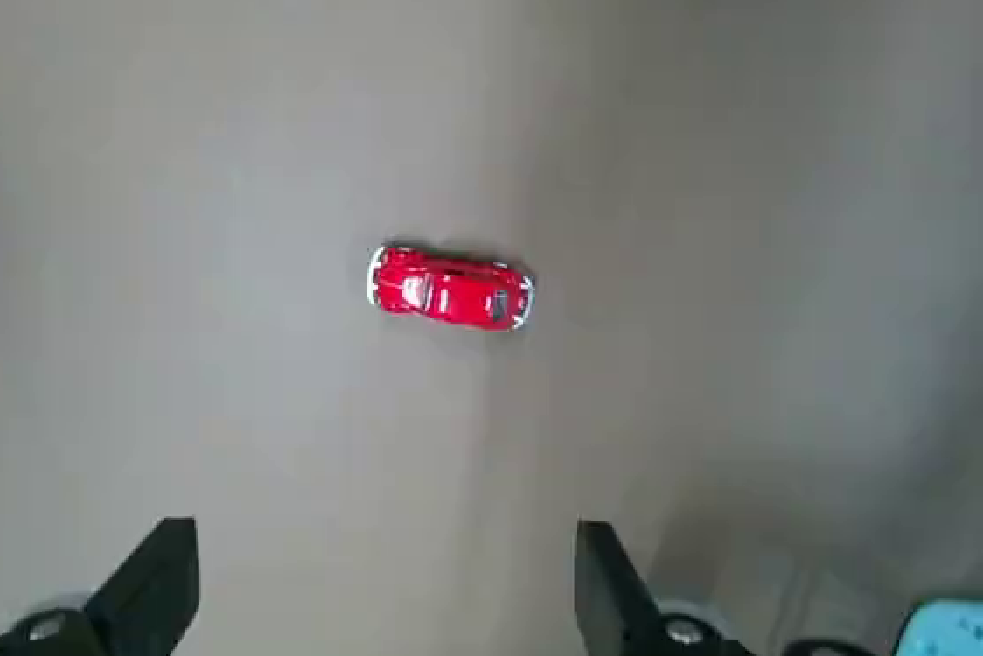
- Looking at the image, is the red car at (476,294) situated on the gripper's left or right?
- right
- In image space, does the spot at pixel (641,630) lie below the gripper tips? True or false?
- true
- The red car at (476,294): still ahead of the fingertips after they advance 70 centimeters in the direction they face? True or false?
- false
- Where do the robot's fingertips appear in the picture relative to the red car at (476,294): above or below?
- below
